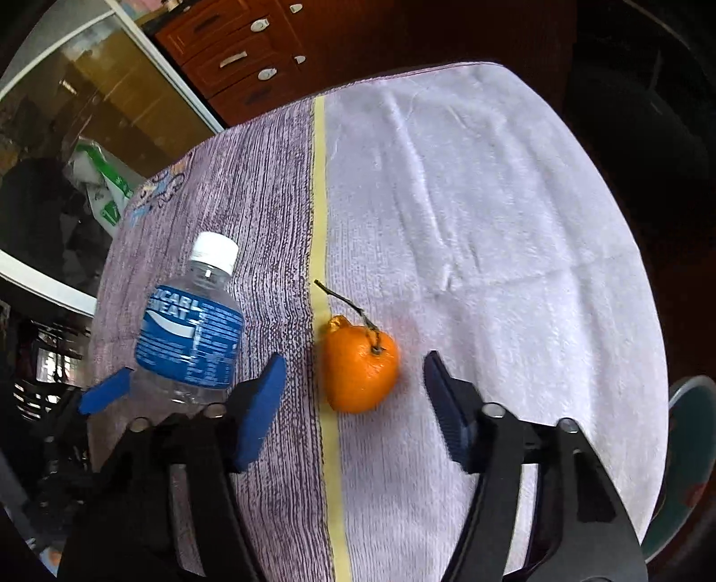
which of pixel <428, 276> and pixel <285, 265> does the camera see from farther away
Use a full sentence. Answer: When pixel <428, 276> and pixel <285, 265> are compared by camera distance, the farther is pixel <285, 265>.
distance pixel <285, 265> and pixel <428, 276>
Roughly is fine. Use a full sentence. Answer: The vector from pixel <285, 265> to pixel <428, 276> has a length of 9cm.
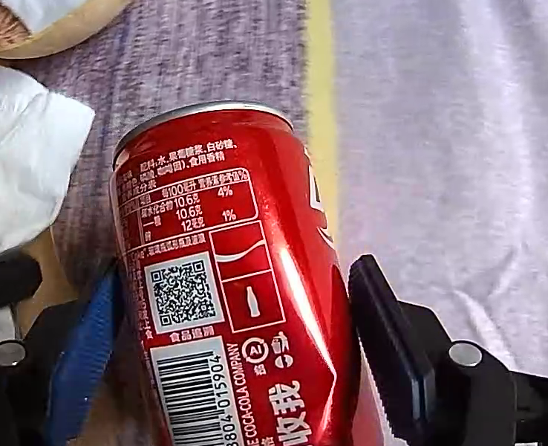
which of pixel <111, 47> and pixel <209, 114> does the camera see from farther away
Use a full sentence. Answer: When pixel <111, 47> and pixel <209, 114> are compared by camera distance, the farther is pixel <111, 47>.
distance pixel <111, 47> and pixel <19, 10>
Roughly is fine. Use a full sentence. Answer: The vector from pixel <111, 47> to pixel <19, 10> has a length of 6cm.
